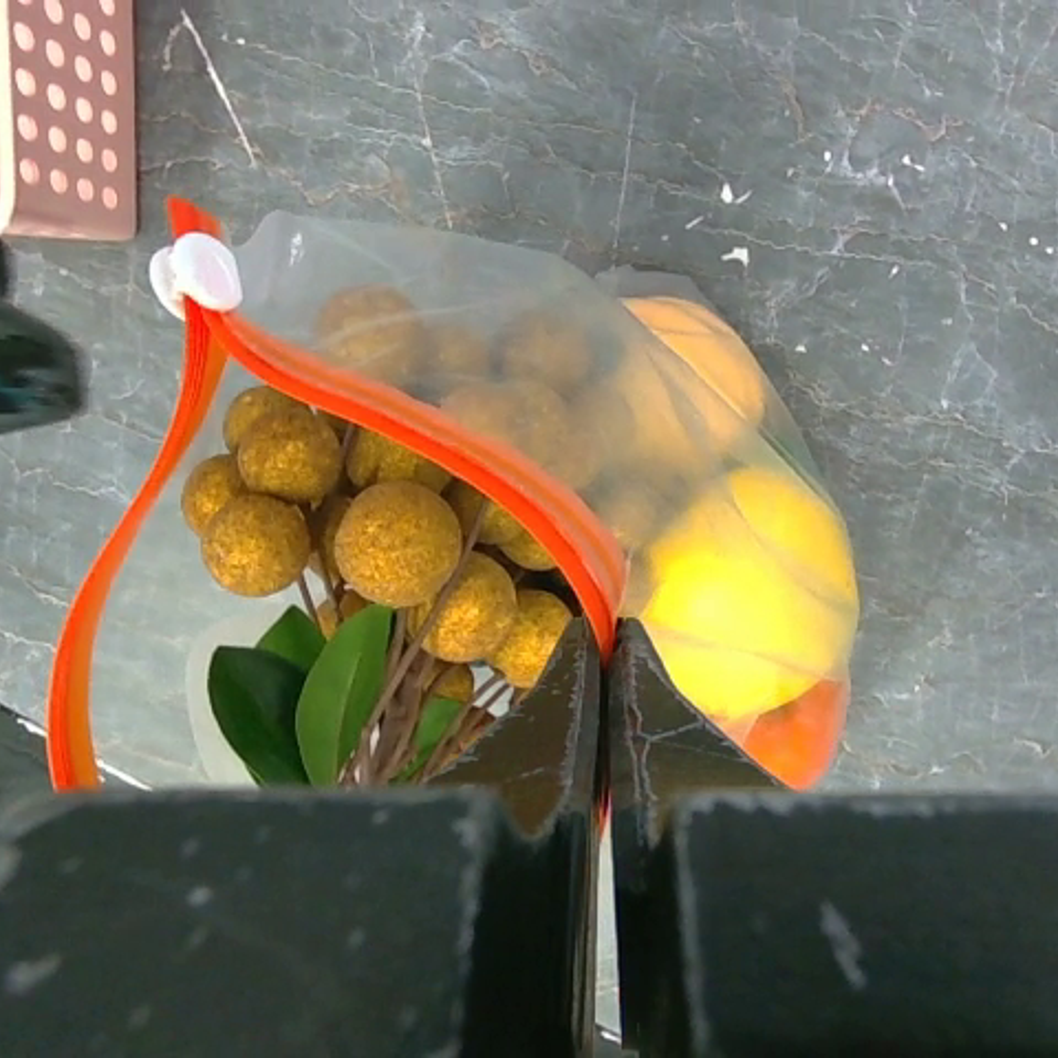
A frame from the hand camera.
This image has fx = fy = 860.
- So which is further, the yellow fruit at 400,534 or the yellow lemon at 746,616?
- the yellow lemon
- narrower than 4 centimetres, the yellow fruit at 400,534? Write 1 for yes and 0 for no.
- 1
